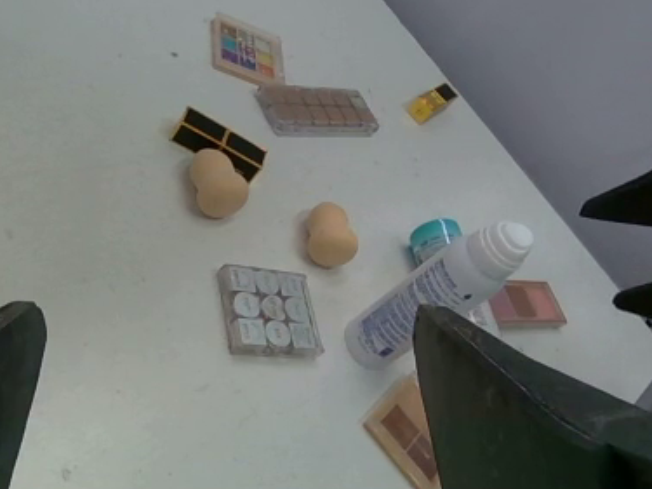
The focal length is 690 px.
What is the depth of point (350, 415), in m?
0.48
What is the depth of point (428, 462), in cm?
47.7
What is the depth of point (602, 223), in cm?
81.8
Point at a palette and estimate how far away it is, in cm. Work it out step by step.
Pixel: (246, 53)
Endpoints: (213, 39), (283, 65)
Span in the image = √((283 − 213)² + (65 − 39)²) = 75 px
True span ≈ 7.4 cm
Depth = focal length × true span / span in the image = 690 × 7.4 / 75 = 68.1 cm
